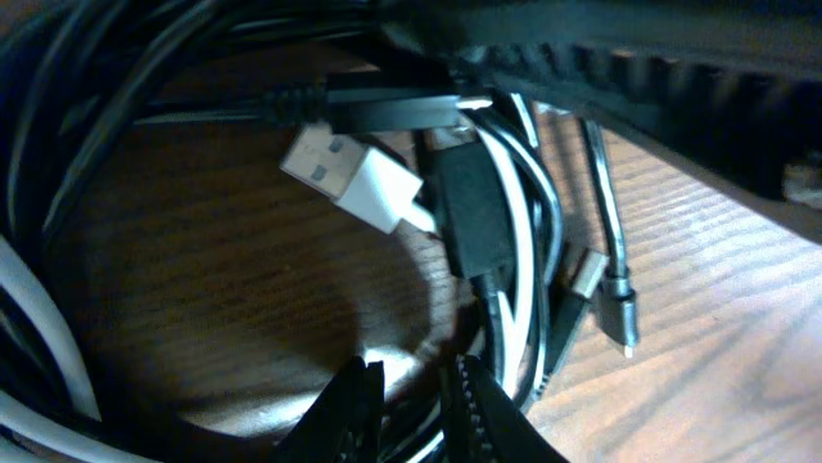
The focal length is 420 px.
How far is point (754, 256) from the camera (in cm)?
15.1
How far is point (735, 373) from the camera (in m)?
0.170
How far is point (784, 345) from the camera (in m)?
0.180
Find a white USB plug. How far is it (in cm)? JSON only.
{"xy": [343, 167], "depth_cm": 8.3}
